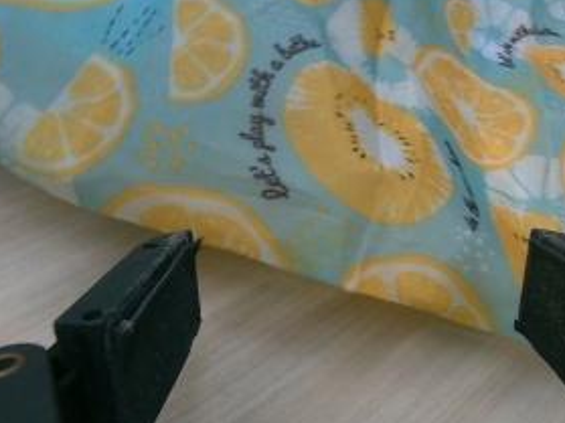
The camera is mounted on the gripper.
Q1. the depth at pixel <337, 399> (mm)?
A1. 121 millimetres or so.

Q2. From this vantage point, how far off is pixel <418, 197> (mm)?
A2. Its depth is about 129 millimetres.

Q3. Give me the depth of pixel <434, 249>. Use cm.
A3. Around 12.2 centimetres.

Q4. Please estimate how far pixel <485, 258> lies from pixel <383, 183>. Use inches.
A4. Around 1.4 inches, point to point.

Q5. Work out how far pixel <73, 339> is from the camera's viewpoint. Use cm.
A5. Estimated at 6.6 centimetres.

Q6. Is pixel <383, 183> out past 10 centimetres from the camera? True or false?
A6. True

